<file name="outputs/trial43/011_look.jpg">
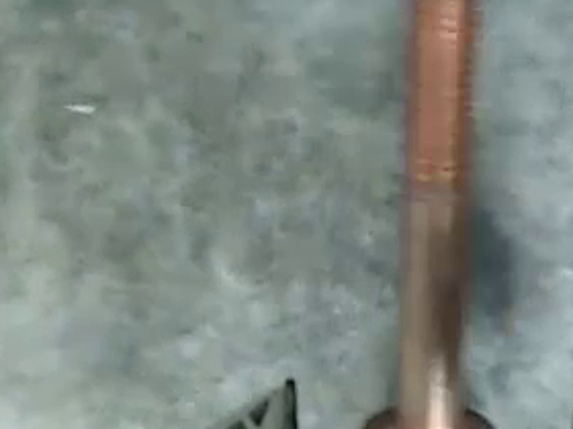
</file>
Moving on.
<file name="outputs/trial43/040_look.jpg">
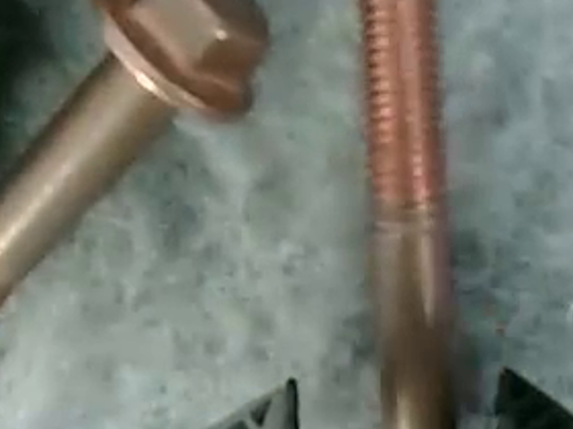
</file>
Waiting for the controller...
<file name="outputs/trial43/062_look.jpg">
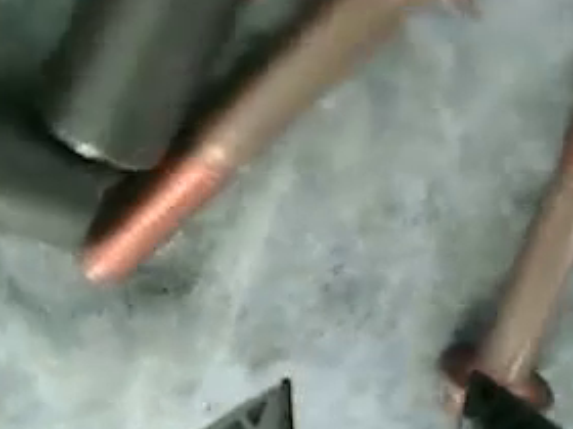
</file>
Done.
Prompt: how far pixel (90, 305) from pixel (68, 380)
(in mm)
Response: about 16 millimetres

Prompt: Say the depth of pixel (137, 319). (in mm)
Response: about 157 millimetres

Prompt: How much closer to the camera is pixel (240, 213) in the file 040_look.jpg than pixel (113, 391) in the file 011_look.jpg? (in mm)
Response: 22 millimetres

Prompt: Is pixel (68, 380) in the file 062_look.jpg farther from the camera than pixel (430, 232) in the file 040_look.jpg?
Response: yes

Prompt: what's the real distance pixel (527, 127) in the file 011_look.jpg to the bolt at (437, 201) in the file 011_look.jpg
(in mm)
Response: about 17 millimetres

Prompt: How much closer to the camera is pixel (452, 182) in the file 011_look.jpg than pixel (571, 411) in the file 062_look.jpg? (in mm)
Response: 47 millimetres

